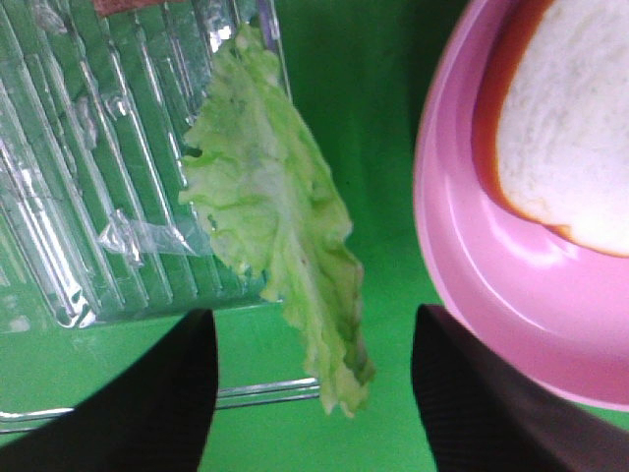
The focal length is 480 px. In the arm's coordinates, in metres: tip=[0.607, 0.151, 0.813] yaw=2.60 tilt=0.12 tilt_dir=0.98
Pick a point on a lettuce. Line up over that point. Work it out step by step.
Lettuce: at (270, 217)
Where the gripper would land: (311, 201)
Offset right in the image ≈ -0.015 m
Offset up in the image ≈ -0.002 m
Image right, in the arm's axes = (cos(yaw), sin(yaw)) = (cos(2.60), sin(2.60)) = (-0.857, 0.516)
Image up, in the arm's axes = (-sin(yaw), cos(yaw)) = (-0.516, -0.857)
Move = offset right × image right + offset up × image up = -0.015 × (-0.857, 0.516) + (-0.002) × (-0.516, -0.857) = (0.014, -0.006) m
Goal = tip + move = (0.607, 0.151) + (0.014, -0.006) = (0.621, 0.145) m
Distance to move = √(0.014² + (-0.006)²) = 0.015 m
Lined up already (within 0.02 m)? 0.015 < 0.02, so yes
